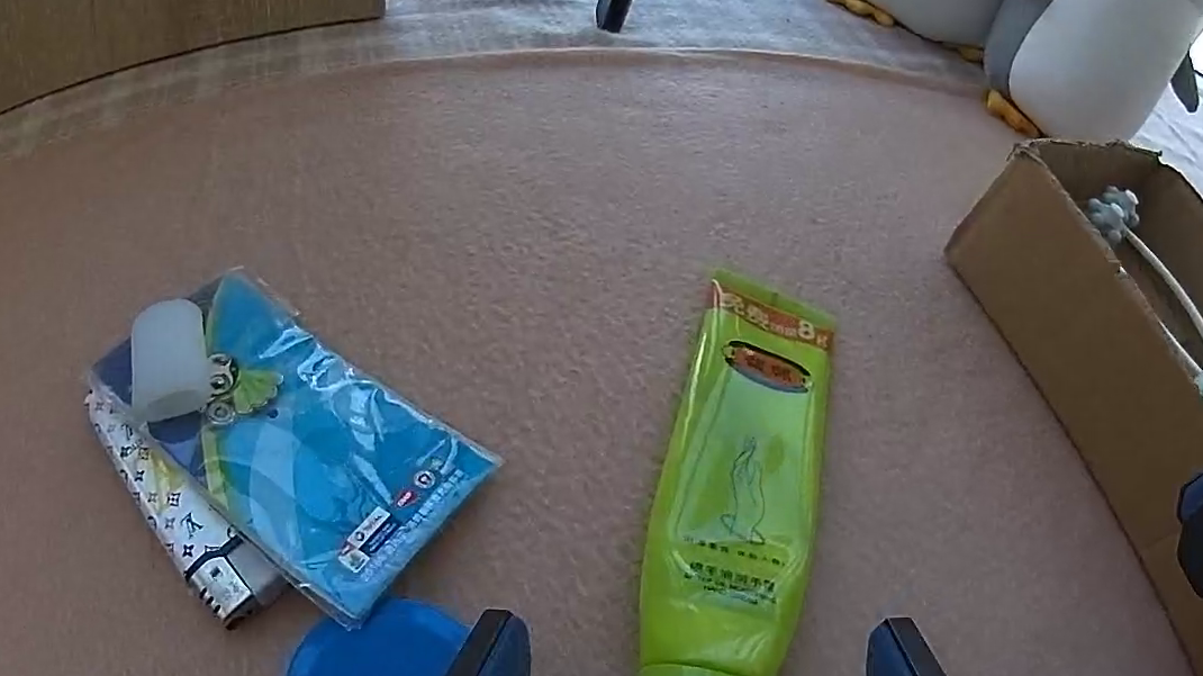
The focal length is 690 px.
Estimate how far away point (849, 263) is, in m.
0.255
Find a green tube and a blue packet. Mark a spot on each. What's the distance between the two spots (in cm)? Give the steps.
Green tube: at (729, 539), depth ≈ 16.9 cm
Blue packet: at (304, 448), depth ≈ 14.8 cm
Offset across the image ≈ 10.5 cm
Depth offset = 16.9 - 14.8 = 2.1 cm
Total distance = √(offset across the image² + depth offset²) = √(10.5² + 2.1²) = 10.7 cm
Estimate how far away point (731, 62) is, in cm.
30.8
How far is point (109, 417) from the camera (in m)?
0.133
